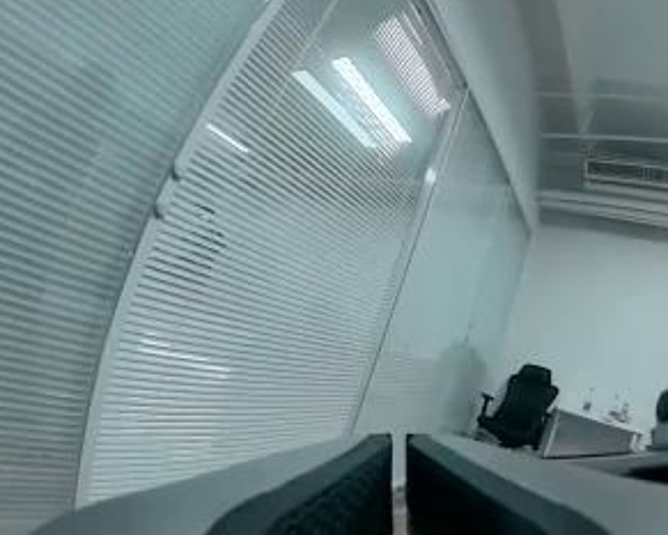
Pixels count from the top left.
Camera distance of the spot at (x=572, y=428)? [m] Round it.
About 2.59 m.
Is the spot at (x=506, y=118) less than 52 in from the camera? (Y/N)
N.
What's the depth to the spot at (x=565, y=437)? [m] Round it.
About 2.58 m.
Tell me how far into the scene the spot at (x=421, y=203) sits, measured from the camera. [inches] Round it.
About 72 in.
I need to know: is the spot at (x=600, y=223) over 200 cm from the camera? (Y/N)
Y.
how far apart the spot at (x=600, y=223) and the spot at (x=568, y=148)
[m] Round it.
About 1.02 m.
